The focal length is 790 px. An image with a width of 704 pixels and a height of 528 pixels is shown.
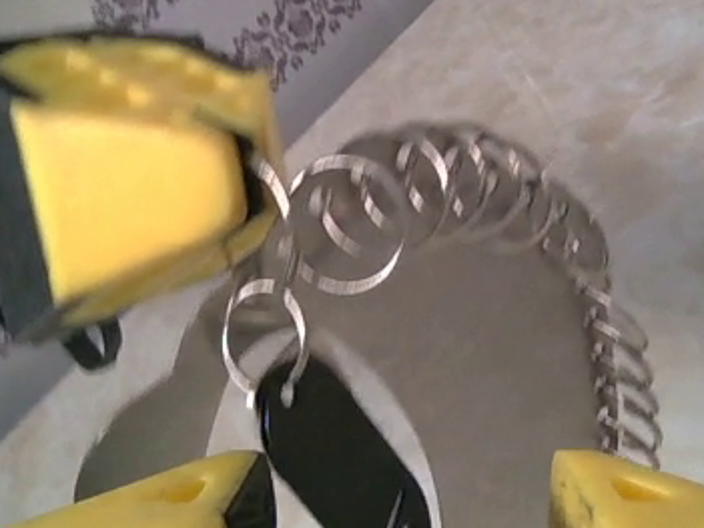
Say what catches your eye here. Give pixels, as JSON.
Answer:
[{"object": "ring", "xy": [392, 239]}]

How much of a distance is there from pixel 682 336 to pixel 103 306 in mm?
295

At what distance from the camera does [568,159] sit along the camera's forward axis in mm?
503

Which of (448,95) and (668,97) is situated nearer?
(668,97)

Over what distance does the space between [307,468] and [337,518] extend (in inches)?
0.42

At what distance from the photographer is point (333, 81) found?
849 mm

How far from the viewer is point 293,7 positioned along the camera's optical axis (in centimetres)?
80.8

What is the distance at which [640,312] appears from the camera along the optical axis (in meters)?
0.39

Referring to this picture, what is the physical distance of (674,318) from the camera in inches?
14.67

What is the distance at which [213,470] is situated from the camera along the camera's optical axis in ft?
0.29

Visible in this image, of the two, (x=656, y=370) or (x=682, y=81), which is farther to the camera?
(x=682, y=81)

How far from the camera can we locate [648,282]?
396 millimetres

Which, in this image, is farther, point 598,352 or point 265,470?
point 598,352

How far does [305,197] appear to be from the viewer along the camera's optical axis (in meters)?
0.13

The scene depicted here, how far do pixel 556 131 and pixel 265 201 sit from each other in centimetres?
43.7

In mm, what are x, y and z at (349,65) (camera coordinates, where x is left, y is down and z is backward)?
(2, -219, -855)

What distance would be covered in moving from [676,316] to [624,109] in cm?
18.5

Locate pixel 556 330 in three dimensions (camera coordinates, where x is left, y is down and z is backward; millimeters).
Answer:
(-41, 13, -159)
